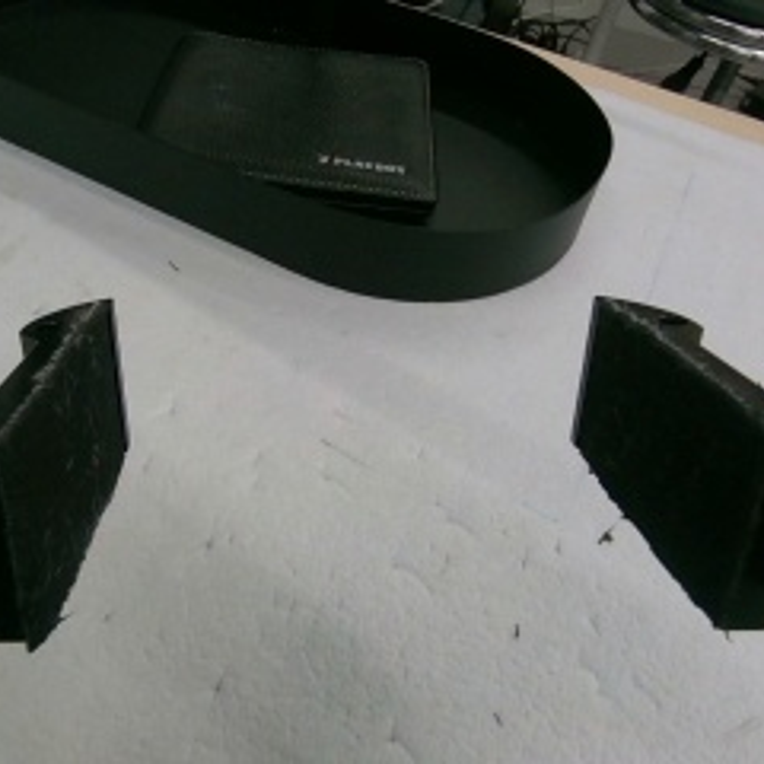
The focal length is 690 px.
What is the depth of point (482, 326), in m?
0.225
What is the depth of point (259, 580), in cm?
16.2
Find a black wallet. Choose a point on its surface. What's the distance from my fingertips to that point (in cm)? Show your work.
Where the fingertips would meet: pixel (350, 421), depth ≈ 11.2 cm
Black wallet: pixel (307, 116), depth ≈ 26.9 cm
Ahead = object depth - fingertip depth = 26.9 - 11.2 = 15.7 cm
Right of the fingertips ≈ -0.4 cm
Down from the fingertips ≈ -11.0 cm
Total distance = √(ahead² + right² + down²) = √(15.7² + (-0.4)² + (-11.0)²) = 19.2 cm
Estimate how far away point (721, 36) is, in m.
0.807
